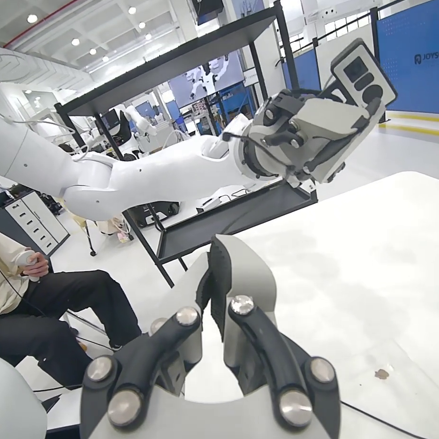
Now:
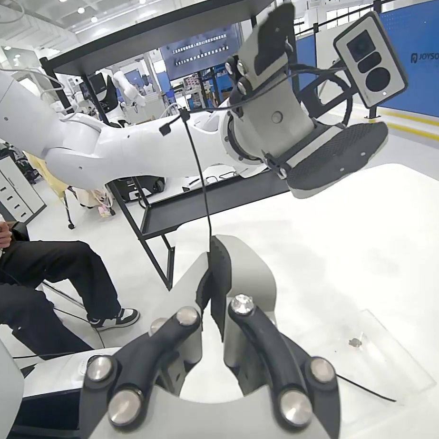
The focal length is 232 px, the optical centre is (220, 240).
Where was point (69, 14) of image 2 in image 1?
[82, 56]
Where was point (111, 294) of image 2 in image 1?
[131, 319]
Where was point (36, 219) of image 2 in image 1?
[60, 248]
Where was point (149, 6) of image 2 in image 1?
[155, 41]
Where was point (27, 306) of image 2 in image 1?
[51, 337]
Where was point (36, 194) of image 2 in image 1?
[60, 224]
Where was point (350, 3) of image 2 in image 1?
[347, 13]
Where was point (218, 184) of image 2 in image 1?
[231, 203]
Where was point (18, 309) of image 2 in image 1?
[43, 340]
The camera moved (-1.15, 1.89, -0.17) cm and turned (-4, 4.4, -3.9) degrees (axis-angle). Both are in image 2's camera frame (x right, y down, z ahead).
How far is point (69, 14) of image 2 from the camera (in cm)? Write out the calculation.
Same point in image 1: (82, 56)
Lens distortion: too large to triangulate
Depth ≈ 359.7 cm
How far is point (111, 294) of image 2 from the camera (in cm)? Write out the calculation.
Same point in image 1: (131, 319)
Lens distortion: small
Without the rotation = (131, 319) rotated by (4, -4.4, 3.9) degrees = (107, 297)
Parallax in x = 107 − 111 = -4 px, too small to triangulate
Depth ≈ 96.5 cm
